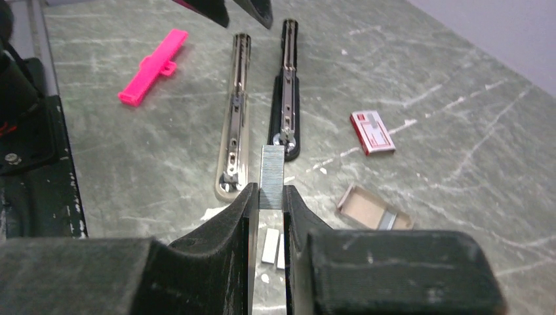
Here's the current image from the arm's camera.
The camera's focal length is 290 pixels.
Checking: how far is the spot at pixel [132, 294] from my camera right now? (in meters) The spot at pixel [132, 294] sits about 0.031 metres away.
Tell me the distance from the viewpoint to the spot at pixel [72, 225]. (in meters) About 0.280 metres.
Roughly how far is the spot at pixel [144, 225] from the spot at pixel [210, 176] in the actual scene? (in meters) Approximately 0.085 metres.
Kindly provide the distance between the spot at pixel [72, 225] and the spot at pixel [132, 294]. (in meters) Estimated: 0.319 metres.
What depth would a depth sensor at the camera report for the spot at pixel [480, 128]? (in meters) Somewhere near 0.419 metres.
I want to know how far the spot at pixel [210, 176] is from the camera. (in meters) The depth is 0.328 metres.
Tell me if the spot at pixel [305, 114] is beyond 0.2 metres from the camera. Yes.
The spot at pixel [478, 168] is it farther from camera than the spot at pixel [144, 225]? Yes.
